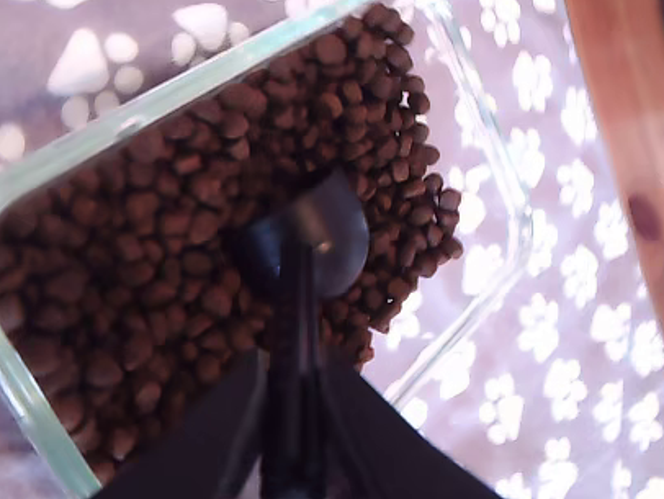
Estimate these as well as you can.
**Question:** How far into the scene is the food at (x=190, y=265), counting from the camera, in cm?
**Answer:** 20.5 centimetres.

**Question:** What's the depth to the surface at (x=157, y=71), in cm?
**Answer:** 24.0 centimetres.

**Question:** Camera distance of the surface at (x=133, y=69), in cm?
**Answer:** 23.5 centimetres.

**Question:** What distance is the surface at (x=8, y=429) from the camera at, in cm?
**Answer:** 21.1 centimetres.

**Question:** What's the camera depth reading for the surface at (x=144, y=161), in cm?
**Answer:** 19.1 centimetres.

**Question:** What's the 3D distance the surface at (x=8, y=429) to the food at (x=190, y=265), in cm?
**Answer:** 7.2 centimetres.

**Question:** So how far away from us is the surface at (x=457, y=306) in this picture, in cm?
**Answer:** 34.3 centimetres.

**Question:** What's the camera depth reading for the surface at (x=259, y=84), in cm?
**Answer:** 22.4 centimetres.

